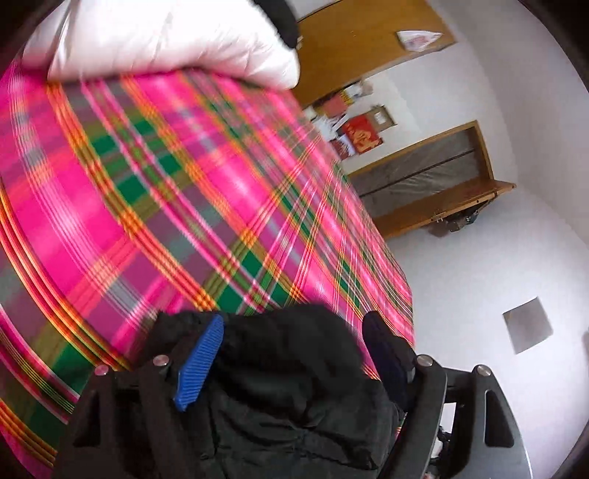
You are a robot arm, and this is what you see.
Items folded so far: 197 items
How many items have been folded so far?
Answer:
So far, 197 items have been folded.
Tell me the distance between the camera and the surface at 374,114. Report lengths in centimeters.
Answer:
About 198.4 centimeters.
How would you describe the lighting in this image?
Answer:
Bright and clear indoor lighting
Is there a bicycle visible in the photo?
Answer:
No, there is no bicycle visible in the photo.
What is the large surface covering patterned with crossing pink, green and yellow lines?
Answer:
It is a plaid bedsheet.
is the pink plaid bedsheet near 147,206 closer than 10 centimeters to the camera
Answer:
no
